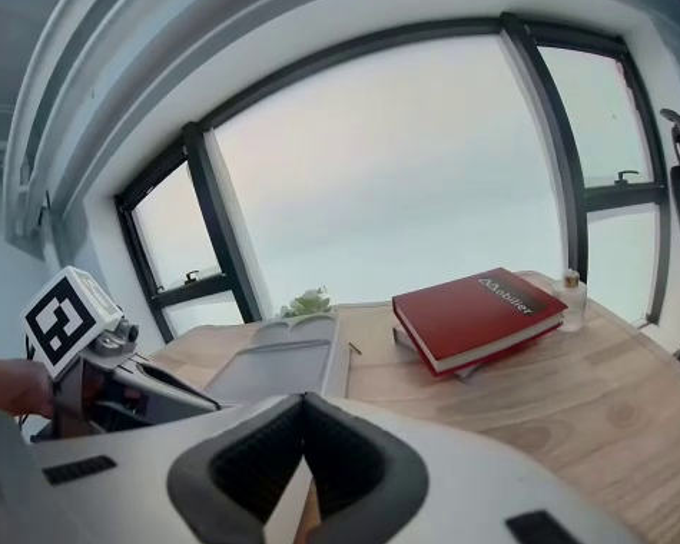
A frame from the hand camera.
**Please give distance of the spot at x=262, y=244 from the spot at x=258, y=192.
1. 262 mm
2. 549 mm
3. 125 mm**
1

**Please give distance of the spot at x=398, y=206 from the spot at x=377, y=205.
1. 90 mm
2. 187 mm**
1

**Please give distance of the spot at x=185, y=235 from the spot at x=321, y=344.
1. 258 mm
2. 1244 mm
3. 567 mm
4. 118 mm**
2

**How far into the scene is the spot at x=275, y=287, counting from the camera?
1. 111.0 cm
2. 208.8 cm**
1

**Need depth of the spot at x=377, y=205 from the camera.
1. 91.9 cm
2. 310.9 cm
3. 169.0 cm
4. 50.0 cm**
1

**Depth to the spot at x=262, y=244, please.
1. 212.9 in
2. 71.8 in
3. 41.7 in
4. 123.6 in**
3

